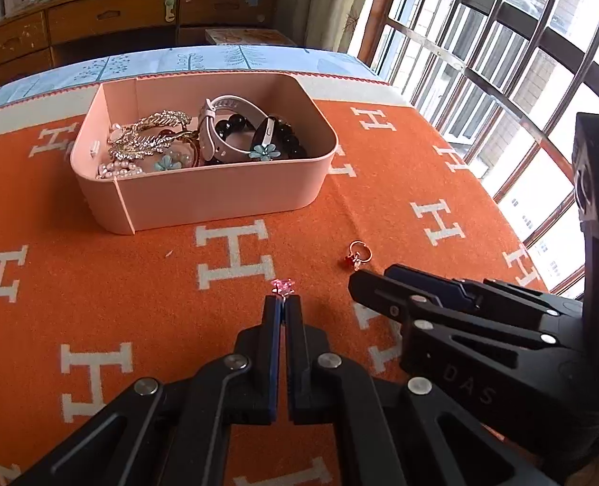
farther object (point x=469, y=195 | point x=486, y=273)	Point x=469, y=195.
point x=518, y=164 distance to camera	473 mm.
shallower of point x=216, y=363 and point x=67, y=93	Point x=216, y=363.
